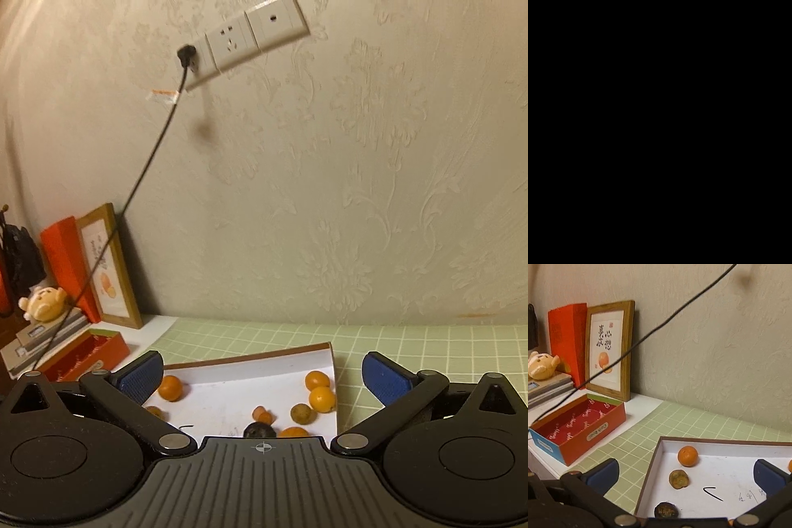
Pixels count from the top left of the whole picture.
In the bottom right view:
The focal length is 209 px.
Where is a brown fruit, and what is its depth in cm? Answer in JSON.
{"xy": [679, 479], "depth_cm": 37.6}
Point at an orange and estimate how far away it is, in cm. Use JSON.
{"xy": [687, 456], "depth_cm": 42.0}
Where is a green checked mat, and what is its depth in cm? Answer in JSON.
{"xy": [692, 423], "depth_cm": 58.1}
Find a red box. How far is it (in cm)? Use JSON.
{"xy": [586, 429], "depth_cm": 45.3}
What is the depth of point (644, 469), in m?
0.424
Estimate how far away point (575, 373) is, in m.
0.781
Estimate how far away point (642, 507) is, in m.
0.308
